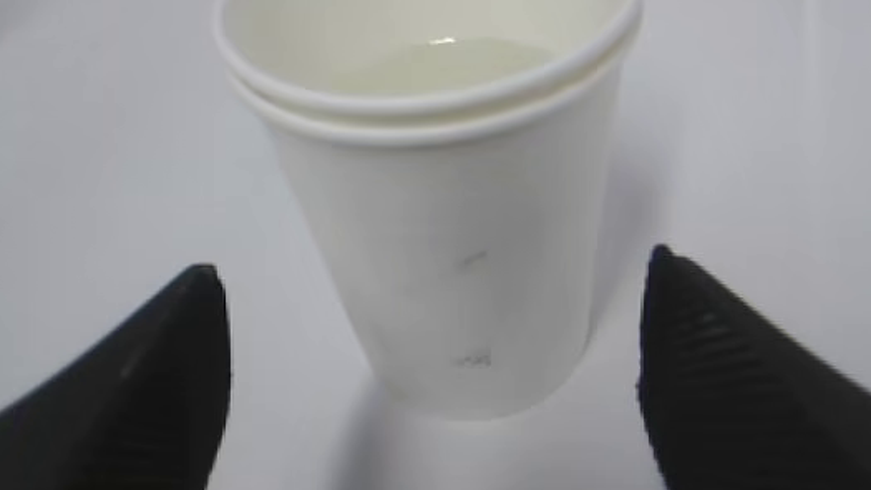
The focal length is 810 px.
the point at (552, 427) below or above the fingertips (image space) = Below.
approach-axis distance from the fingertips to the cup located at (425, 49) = 7.9 cm.
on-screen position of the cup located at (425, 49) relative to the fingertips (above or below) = Above.
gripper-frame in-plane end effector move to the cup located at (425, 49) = Left: 0.0 cm / up: 1.5 cm.
